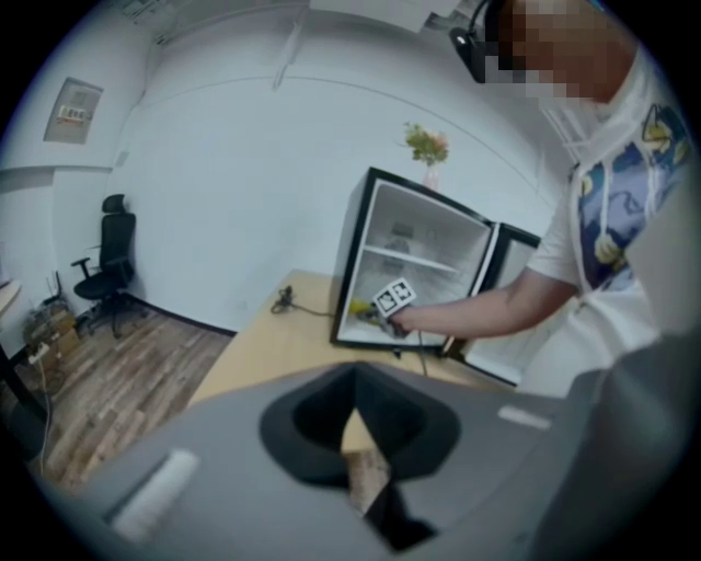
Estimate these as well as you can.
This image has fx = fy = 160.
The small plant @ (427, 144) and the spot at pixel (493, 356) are 73.8 cm apart.
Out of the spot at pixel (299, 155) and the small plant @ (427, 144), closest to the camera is the small plant @ (427, 144).
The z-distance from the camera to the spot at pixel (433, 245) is 61.3 cm.
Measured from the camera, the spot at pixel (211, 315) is 118.1 cm away.
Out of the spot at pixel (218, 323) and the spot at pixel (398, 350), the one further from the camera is the spot at pixel (218, 323).
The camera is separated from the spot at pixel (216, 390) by 24.4 cm.
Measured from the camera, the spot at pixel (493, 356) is 40.0 cm away.
